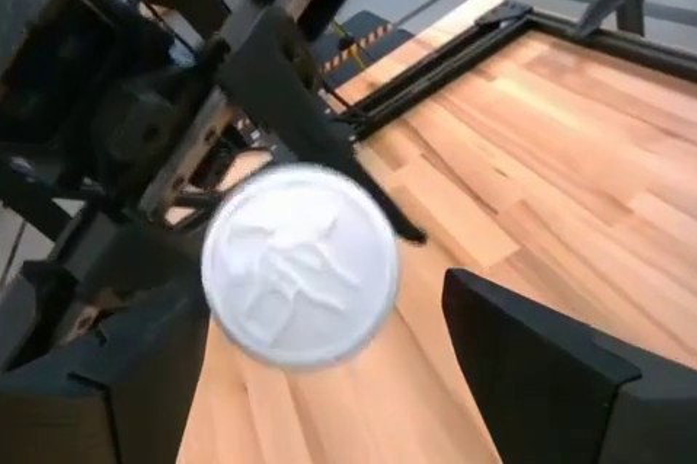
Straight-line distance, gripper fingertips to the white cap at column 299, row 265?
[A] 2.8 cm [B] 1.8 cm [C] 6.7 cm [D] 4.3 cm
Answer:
[A] 2.8 cm
